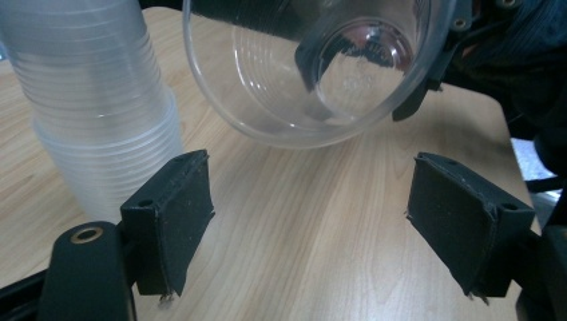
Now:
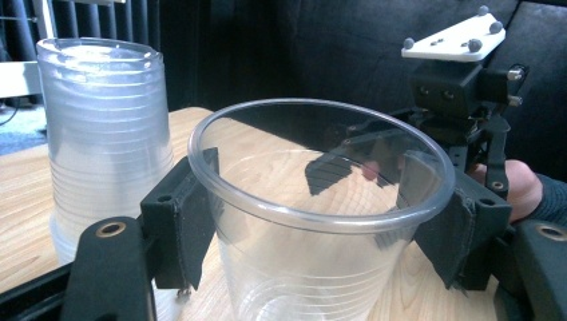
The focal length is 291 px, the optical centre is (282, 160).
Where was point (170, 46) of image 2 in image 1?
out of view
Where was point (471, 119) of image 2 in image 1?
out of view
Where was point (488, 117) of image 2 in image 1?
out of view
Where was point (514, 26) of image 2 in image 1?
out of view
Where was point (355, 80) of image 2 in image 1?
out of view
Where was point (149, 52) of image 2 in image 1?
out of view
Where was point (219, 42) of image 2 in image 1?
out of view
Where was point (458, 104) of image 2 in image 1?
out of view
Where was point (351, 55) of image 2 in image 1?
out of view
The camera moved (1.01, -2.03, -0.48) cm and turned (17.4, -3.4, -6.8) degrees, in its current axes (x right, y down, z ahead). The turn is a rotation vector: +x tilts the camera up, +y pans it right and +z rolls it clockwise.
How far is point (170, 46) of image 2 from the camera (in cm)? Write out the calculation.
In image 1: out of view, so can't triangulate
Estimated depth ≈ 151.4 cm
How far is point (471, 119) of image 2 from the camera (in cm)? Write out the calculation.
In image 1: out of view, so can't triangulate
Estimated depth ≈ 18.7 cm
